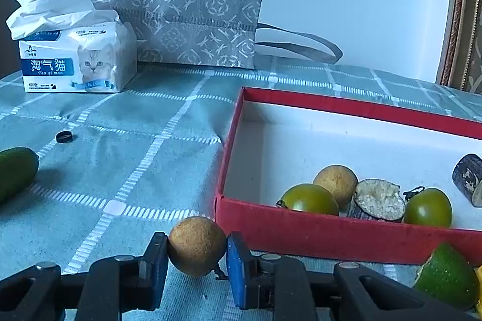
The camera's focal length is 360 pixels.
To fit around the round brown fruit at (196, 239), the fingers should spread 22 millimeters.
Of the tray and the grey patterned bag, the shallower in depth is the tray.
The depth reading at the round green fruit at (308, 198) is 189 millimeters.
